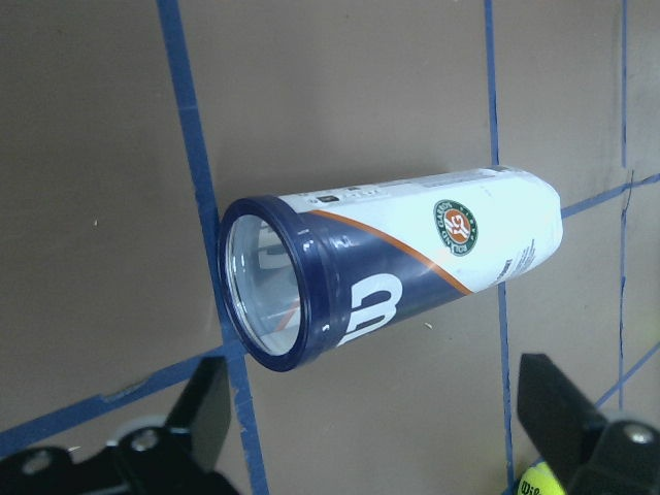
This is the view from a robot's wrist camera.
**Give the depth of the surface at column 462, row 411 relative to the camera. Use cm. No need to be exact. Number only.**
39

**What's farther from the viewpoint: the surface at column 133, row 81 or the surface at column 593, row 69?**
surface at column 593, row 69

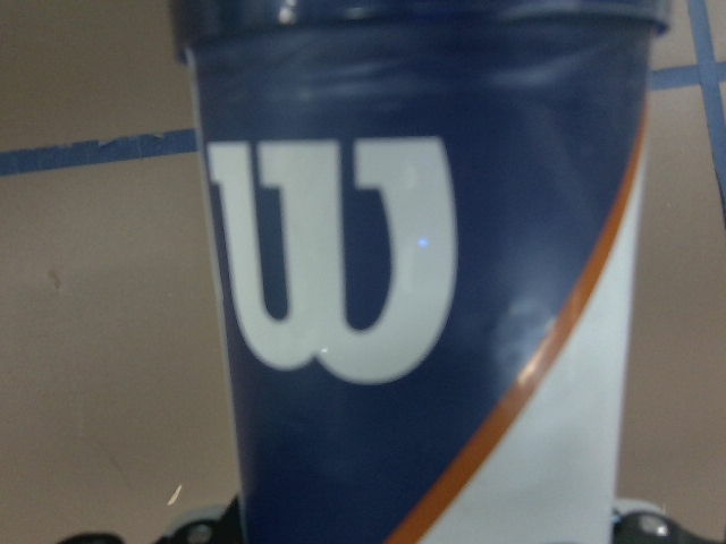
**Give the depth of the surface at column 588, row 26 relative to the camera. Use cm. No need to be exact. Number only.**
15

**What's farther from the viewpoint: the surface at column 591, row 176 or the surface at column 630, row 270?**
surface at column 630, row 270

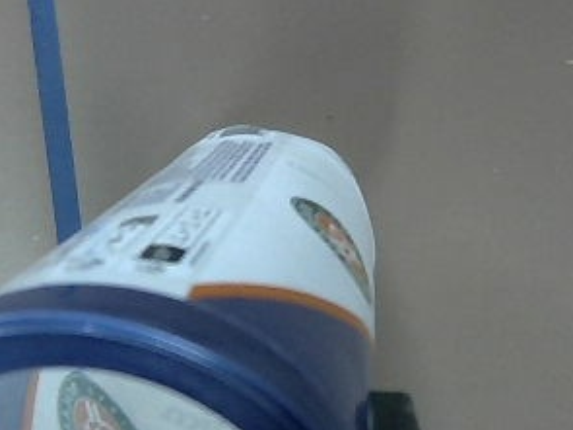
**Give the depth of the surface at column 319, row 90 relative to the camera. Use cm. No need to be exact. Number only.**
35

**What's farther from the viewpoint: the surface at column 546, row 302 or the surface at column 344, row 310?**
surface at column 546, row 302

